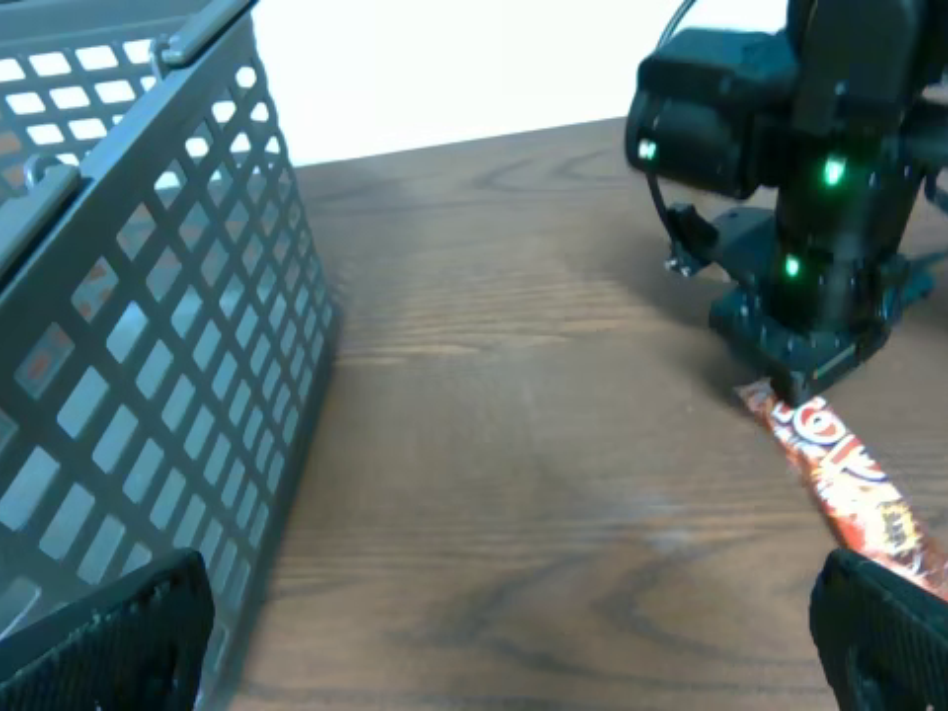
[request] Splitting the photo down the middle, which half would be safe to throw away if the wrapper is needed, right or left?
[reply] left
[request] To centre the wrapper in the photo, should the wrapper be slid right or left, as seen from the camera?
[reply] left
